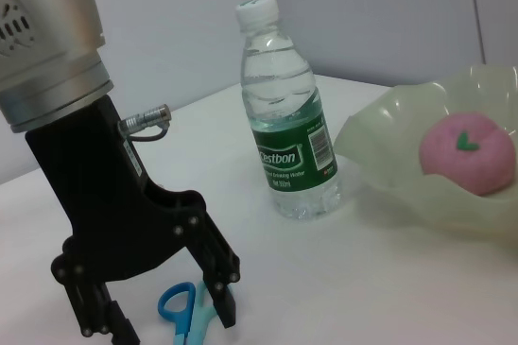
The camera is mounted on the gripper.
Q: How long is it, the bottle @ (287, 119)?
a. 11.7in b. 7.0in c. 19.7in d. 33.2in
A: b
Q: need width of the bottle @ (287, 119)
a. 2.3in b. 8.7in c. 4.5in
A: a
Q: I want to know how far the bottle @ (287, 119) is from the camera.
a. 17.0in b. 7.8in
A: a
